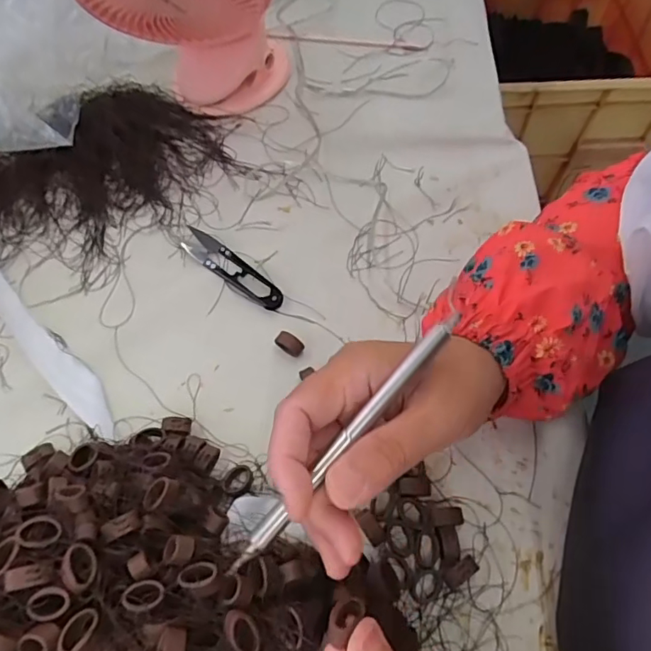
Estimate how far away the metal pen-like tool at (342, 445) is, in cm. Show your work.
Opposite edges: (455, 314), (230, 574)
Physical size parallel to the image plane: about 14.9 cm
Size in pixels = sqrt((455 - 230)^2 + (574 - 314)^2) = 344 px
Focal length: about 530 px
Distance from the camera = focal length * physical size / size in pixels = 530 * 14.9 / 344 = 23.0 cm
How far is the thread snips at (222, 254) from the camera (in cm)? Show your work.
Opposite edges: (187, 227), (283, 299)
Physical size parallel to the image plane: about 9.3 cm
Size in pixels = sqrt((283 - 187)^2 + (299 - 227)^2) = 120 px
Distance from the camera = focal length * physical size / size in pixels = 530 * 9.3 / 120 = 41.1 cm
